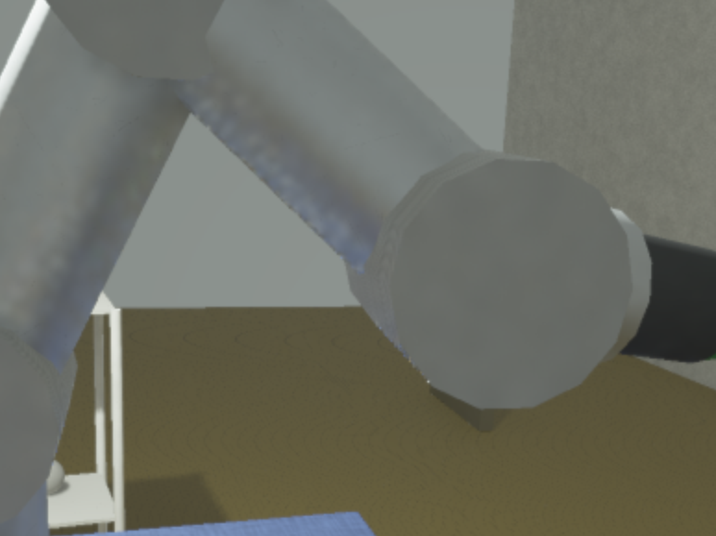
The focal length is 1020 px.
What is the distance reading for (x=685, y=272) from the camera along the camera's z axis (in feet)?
1.547

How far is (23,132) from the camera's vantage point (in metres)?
0.444

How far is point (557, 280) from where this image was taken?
39.4cm

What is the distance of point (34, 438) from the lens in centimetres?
44.4
